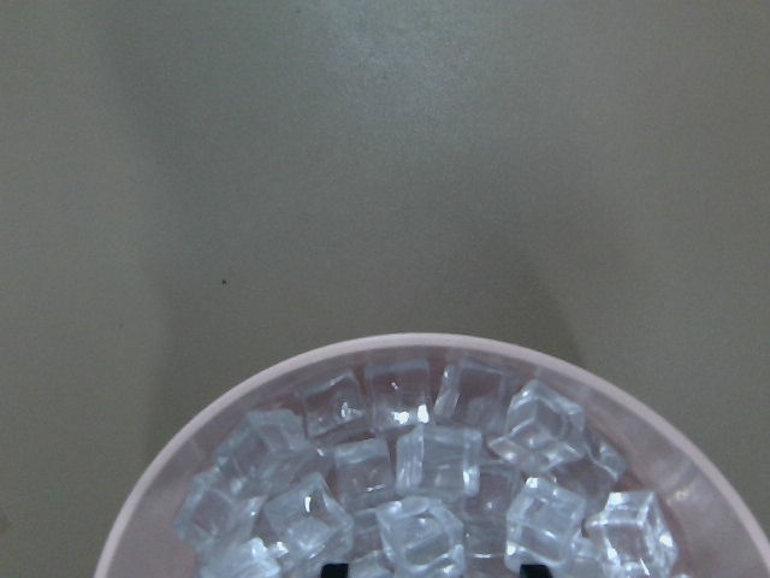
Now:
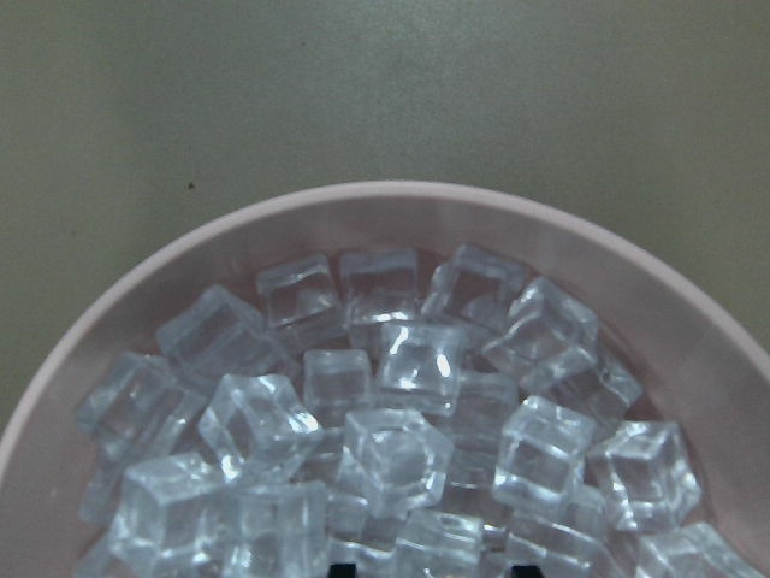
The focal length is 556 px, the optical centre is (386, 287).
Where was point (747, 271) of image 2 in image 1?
[718, 343]
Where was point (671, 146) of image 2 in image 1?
[648, 235]
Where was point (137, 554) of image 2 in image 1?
out of view
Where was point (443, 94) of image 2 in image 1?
[444, 194]
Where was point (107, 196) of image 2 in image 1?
[150, 293]
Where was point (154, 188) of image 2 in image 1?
[191, 284]
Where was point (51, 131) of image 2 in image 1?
[96, 236]
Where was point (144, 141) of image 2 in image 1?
[181, 243]
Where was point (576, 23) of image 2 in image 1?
[560, 127]
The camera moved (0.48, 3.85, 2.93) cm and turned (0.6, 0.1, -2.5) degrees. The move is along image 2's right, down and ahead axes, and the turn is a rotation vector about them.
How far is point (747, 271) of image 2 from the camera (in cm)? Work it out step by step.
In image 1: (718, 343)
Lens distortion: small
With the camera's turn undone = (718, 343) rotated by (-0.6, -0.1, 2.5) degrees = (714, 363)
Disparity in y = 363 - 271 = 92 px
Pixels from centre = 363 - 287 = 76 px
Depth = (focal length * move down - pixels from centre * move ahead) / disparity = (556 * 3.85 - 76 * 2.93) / 92 = (2140.6 - 222.68) / 92 = 1917.92 / 92 = 20.8 cm
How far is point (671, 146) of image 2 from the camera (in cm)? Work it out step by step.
In image 1: (648, 235)
Lens distortion: small
With the camera's turn undone = (648, 235) rotated by (-0.6, -0.1, 2.5) degrees = (648, 252)
Disparity in y = 252 - 146 = 106 px
Pixels from centre = 252 - 287 = -35 px
Depth = (focal length * move down - pixels from centre * move ahead) / disparity = (556 * 3.85 - (-35) * 2.93) / 106 = (2140.6 - (-102.55)) / 106 = 2243.15 / 106 = 21.2 cm
